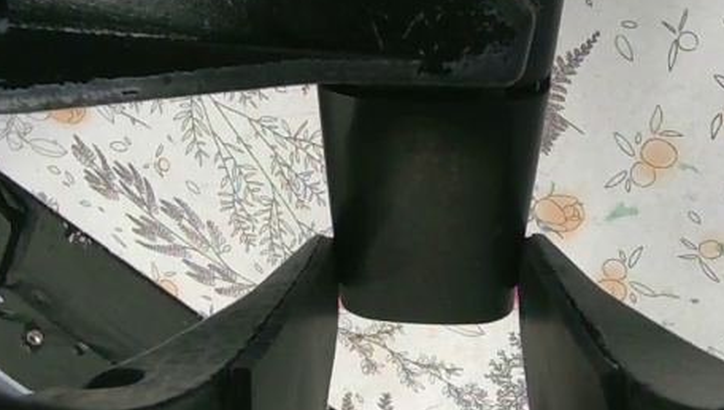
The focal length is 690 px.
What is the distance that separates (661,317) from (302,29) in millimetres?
227

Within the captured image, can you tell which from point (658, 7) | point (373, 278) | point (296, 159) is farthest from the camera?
point (296, 159)

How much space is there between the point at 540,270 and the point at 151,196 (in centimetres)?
24.9

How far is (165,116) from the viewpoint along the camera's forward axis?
12.09 inches

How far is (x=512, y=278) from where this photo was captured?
13.6cm

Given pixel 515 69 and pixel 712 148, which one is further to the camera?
pixel 712 148

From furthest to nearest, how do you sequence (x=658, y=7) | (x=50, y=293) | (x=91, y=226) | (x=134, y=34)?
(x=50, y=293) → (x=91, y=226) → (x=658, y=7) → (x=134, y=34)

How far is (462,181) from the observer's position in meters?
0.119

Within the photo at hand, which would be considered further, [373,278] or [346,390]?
[346,390]

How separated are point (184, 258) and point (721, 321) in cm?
23.8

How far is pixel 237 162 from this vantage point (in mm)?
304

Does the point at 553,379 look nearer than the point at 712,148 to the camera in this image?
Yes

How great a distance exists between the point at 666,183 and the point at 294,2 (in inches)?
7.77

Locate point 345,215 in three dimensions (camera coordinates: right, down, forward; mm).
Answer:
(-3, 2, 131)

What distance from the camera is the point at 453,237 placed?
12.6 cm

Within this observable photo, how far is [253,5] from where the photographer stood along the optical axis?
0.088 m

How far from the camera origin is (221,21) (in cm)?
8.9

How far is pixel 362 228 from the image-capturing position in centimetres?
13.0

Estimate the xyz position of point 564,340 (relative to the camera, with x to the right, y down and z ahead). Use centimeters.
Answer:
(2.6, 1.8, 8.8)

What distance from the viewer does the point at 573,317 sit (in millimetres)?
93

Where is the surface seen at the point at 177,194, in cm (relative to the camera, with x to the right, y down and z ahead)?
(-8.3, -0.5, 32.3)

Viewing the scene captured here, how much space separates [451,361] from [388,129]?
21.5cm
